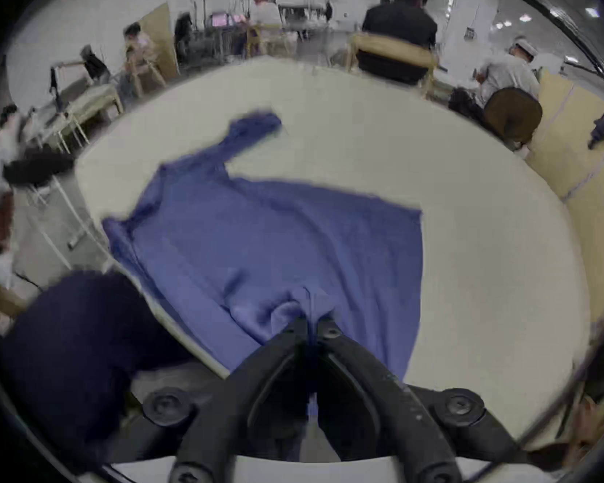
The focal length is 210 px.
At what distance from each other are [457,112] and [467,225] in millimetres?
1458

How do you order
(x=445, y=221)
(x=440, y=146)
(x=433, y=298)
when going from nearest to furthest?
(x=433, y=298)
(x=445, y=221)
(x=440, y=146)

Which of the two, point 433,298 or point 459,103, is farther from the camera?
point 459,103

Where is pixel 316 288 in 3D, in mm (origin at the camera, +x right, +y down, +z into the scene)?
(18, 61, 264)

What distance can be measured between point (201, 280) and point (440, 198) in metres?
0.470

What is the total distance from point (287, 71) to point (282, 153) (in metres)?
0.691

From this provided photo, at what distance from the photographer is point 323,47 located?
129.5 centimetres

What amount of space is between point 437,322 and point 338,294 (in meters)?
0.160

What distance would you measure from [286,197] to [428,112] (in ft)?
2.501

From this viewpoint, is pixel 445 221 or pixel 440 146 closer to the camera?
pixel 445 221

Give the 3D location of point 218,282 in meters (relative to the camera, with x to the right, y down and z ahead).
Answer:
(-0.115, 0.057, 0.266)

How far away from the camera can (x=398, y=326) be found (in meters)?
0.243

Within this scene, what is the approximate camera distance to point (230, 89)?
0.609 metres

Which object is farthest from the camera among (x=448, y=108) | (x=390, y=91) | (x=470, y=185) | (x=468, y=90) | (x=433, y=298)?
(x=448, y=108)

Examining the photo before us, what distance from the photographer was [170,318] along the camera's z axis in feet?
0.792

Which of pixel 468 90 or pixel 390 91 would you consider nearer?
pixel 390 91

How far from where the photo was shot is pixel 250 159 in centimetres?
39.4

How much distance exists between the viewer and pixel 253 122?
45.1 centimetres

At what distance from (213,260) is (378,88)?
92.9 cm

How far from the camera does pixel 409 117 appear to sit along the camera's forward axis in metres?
0.562

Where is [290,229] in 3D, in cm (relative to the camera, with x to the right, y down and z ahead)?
(-1.8, -1.8, 30.9)

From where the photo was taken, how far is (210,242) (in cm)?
29.3

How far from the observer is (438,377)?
0.206 metres
